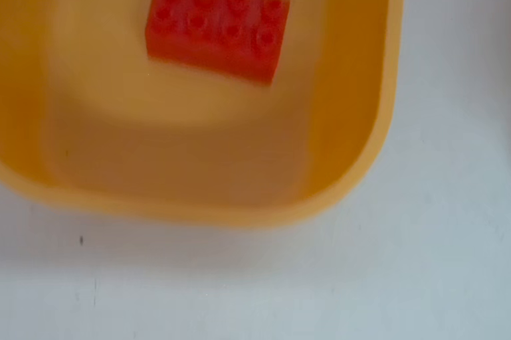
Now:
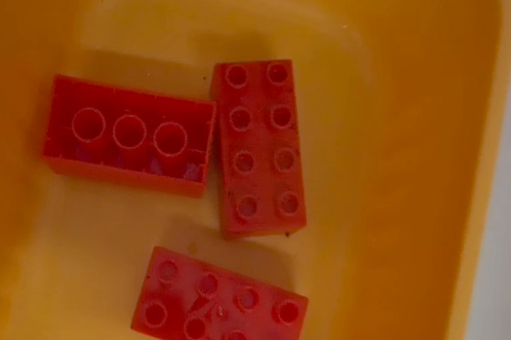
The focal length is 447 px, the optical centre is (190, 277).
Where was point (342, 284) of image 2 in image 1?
[320, 1]
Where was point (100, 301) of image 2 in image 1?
[118, 45]
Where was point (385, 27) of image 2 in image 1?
out of view
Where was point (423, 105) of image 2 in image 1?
out of view
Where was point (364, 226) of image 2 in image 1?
out of view
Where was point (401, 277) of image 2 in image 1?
out of view
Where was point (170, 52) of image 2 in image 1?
out of view
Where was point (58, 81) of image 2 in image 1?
out of view
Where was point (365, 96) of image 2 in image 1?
out of view
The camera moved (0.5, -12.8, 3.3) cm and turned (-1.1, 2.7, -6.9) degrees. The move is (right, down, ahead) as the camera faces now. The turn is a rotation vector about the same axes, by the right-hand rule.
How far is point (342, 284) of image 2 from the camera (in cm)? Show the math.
Match in image 1: (320, 1)
Lens distortion: small, but non-square pixels can throw off triangulation
Estimated depth ≈ 19.1 cm
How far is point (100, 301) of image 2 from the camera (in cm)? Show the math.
Match in image 1: (118, 45)
Lens distortion: small, but non-square pixels can throw off triangulation
Estimated depth ≈ 19.0 cm
